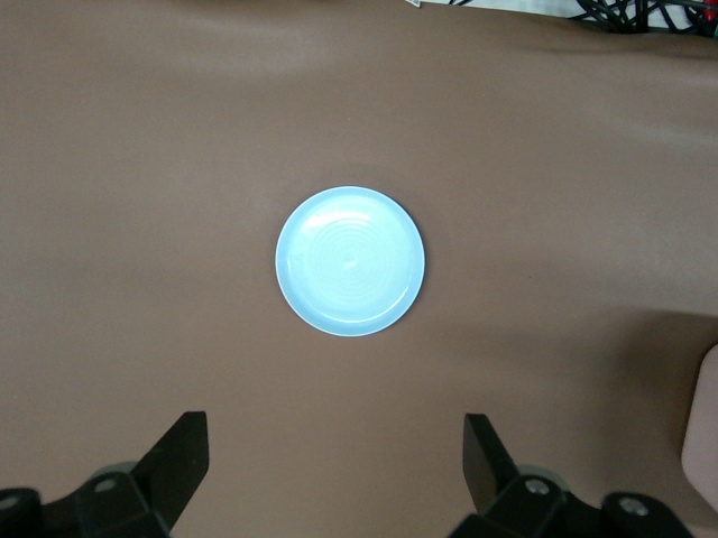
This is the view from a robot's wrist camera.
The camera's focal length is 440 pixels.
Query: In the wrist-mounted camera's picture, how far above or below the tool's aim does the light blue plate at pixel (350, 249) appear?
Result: Offset is 5.9 cm up.
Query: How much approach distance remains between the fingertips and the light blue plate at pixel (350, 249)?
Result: Estimated 39.3 cm.
